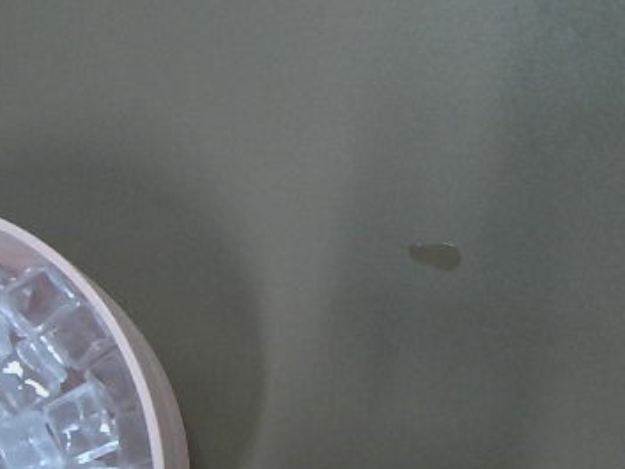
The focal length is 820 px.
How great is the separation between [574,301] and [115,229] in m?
0.203

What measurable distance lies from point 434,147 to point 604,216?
7.5 centimetres

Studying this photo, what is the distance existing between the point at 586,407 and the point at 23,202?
10.52 inches

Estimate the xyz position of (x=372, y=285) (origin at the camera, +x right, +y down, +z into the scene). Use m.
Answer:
(0.025, 0.022, 0.344)

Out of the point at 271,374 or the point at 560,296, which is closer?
the point at 560,296

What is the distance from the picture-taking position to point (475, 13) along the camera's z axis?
35.7 cm

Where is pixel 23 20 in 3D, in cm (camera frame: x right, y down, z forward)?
(-13.8, -10.2, 40.9)

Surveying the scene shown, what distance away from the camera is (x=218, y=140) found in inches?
14.69

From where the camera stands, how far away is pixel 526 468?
31.5 cm

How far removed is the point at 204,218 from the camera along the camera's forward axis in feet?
1.206

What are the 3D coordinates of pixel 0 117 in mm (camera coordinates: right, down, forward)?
(-148, -55, 402)

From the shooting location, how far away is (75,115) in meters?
0.393

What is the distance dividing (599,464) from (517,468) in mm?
31

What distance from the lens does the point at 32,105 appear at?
0.399m

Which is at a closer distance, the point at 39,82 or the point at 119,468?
the point at 119,468

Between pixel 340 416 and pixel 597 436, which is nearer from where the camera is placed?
pixel 597 436

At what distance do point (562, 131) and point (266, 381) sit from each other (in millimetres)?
162

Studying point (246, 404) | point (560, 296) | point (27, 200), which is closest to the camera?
point (560, 296)

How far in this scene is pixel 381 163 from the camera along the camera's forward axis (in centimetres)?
35.4

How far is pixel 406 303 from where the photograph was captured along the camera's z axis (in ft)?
1.114

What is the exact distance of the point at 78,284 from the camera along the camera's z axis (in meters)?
0.268

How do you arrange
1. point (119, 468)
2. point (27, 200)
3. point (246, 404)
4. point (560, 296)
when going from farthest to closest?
point (27, 200)
point (246, 404)
point (560, 296)
point (119, 468)

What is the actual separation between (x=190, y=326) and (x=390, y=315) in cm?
8.8
